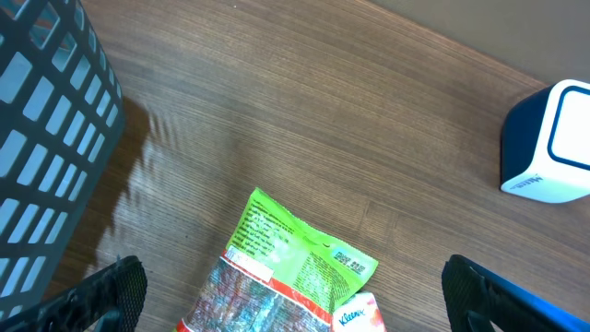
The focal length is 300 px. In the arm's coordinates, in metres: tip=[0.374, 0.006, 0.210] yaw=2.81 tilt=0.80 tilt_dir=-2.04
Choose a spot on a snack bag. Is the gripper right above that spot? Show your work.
Snack bag: pixel (289, 272)
Going straight down, the gripper lands at: (263, 270)
Gap right in the picture ≈ 0.023 m
Gap up in the picture ≈ 0.000 m
Picture right, in the arm's axes = (cos(yaw), sin(yaw)) = (cos(2.81), sin(2.81)) = (-0.946, 0.326)
Picture up, in the arm's axes = (-sin(yaw), cos(yaw)) = (-0.326, -0.946)
Move = gap right × picture right + gap up × picture up = 0.023 × (-0.946, 0.326) + 0.000 × (-0.326, -0.946) = (-0.022, 0.007) m
New position = tip + move = (0.374, 0.006) + (-0.022, 0.007) = (0.352, 0.013) m
Length of the move = √((-0.022)² + 0.007²) = 0.023 m
Lined up (within 0.02 m)? 0.023 ≥ 0.02, so no
